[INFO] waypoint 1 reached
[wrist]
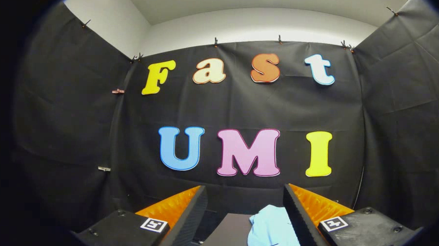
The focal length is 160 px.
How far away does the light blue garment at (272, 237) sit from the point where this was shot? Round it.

About 29 centimetres.

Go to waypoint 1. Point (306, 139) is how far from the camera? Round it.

About 78 centimetres.

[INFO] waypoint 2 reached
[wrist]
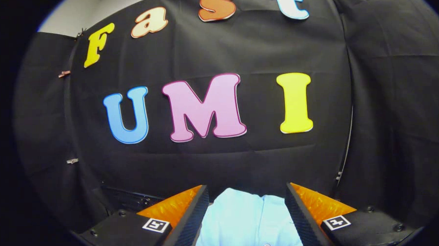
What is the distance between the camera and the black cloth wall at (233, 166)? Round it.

About 71 centimetres.

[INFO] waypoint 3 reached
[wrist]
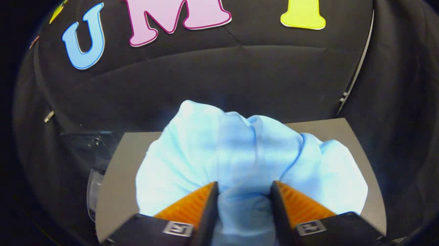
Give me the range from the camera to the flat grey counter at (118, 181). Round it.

About 20 centimetres.

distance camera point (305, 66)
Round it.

About 47 centimetres.

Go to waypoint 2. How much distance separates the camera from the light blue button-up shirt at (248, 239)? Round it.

About 23 centimetres.

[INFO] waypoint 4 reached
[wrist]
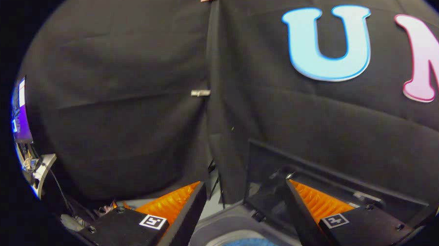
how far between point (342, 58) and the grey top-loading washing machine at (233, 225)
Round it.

About 62 centimetres.

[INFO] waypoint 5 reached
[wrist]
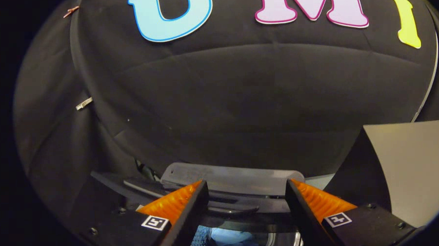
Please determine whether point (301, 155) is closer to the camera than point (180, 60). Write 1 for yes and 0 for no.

0

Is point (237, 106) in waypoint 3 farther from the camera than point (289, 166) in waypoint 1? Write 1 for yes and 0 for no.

0

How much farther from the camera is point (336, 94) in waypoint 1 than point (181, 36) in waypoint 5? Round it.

36 centimetres.

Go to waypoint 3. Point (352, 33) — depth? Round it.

About 32 centimetres.

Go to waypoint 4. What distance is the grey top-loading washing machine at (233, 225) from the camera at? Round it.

About 31 centimetres.

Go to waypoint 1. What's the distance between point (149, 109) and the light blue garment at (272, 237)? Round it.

About 113 centimetres.

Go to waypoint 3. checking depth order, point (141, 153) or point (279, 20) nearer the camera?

Point (141, 153).

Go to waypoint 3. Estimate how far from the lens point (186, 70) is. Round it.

About 52 centimetres.

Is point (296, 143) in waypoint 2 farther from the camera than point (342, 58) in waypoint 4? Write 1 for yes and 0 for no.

1

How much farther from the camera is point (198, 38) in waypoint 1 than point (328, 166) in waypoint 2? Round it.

73 centimetres.

